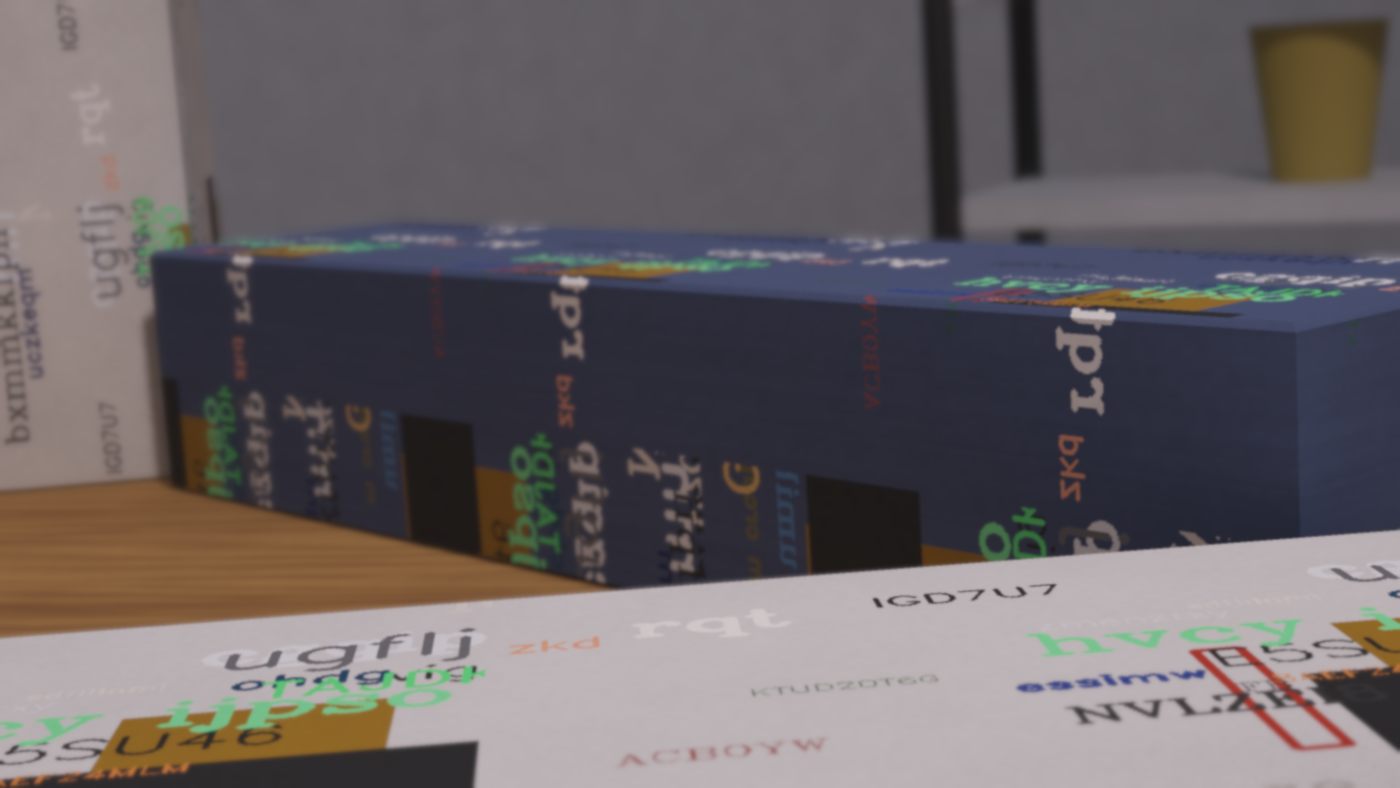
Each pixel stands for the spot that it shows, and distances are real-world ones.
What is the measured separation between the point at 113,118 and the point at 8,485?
0.06 m

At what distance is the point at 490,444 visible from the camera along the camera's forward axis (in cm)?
28.8

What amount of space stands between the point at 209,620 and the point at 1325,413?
139mm

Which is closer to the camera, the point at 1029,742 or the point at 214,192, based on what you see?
the point at 1029,742

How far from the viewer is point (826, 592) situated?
182mm

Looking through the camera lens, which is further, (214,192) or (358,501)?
(214,192)

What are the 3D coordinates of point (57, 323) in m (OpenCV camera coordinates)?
(-0.103, -0.011, 0.360)

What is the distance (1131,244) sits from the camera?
3956 millimetres

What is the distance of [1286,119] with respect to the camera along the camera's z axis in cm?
137.0

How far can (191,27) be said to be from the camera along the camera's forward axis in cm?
39.9

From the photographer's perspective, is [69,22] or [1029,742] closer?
[1029,742]

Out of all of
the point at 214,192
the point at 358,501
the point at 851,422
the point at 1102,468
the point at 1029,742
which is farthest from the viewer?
the point at 214,192

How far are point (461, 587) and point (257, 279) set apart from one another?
7.1 cm

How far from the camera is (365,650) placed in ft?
0.57

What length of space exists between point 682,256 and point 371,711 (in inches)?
5.45

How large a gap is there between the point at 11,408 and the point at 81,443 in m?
0.01

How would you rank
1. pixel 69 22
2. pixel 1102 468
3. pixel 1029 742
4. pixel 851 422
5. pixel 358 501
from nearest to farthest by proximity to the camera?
pixel 1029 742
pixel 1102 468
pixel 851 422
pixel 358 501
pixel 69 22

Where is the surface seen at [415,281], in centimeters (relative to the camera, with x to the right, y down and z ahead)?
(-3.8, -1.5, 29.6)

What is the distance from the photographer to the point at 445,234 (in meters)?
0.35

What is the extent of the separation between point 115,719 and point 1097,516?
0.10m

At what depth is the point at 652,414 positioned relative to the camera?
0.861 ft

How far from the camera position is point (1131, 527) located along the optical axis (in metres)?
0.21

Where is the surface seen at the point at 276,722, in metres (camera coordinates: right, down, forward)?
(-0.029, 0.023, 0.156)
